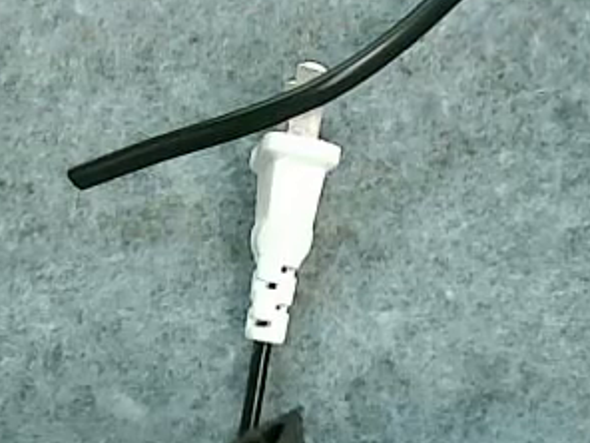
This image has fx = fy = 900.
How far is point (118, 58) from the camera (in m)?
0.197
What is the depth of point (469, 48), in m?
0.185
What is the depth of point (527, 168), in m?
0.177
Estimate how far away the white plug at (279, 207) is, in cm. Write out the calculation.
True size ≈ 4.0 cm
Opposite edges: (247, 313), (309, 112)
Size in pixels = √((309 − 247)² + (313 − 112)²) = 210 px
Depth = focal length × true size / size in pixels = 900 × 4.0 / 210 = 17.1 cm
